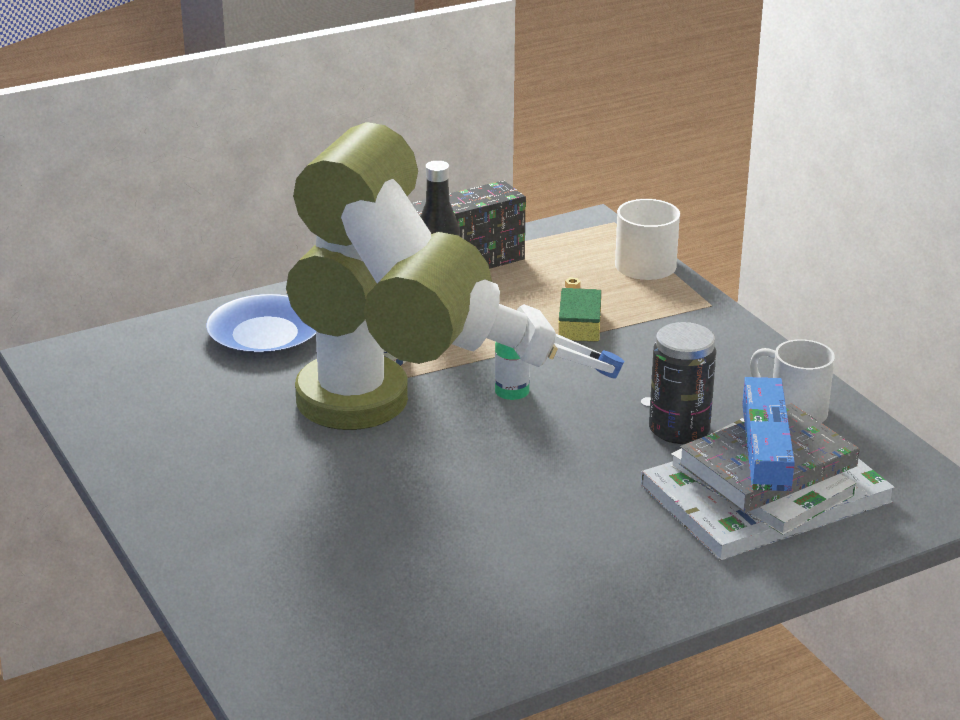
Need the farther of the jar seen at (682, 382) and the mug seen at (647, 239) from the camera.

the mug

Need the farther of the plate seen at (258, 324) and the cylinder seen at (611, 361) from the camera.

the plate

Which object, the point at (298, 510) or the point at (623, 192), has more distance to the camera?

the point at (623, 192)

Estimate how far from the lens the point at (676, 523) is. Answer in cm.

215 cm

Estimate how far from the lens the point at (754, 394) is. Answer in cm.

219 cm

Measure how far the point at (623, 192) and the plate seen at (258, 324) are from each other. Answer in cm.

236 cm

How far is the point at (243, 465) from the jar seen at (682, 382) in cm?

54 cm

How far away from the viewer does the point at (243, 465) sit in cm?

225 cm

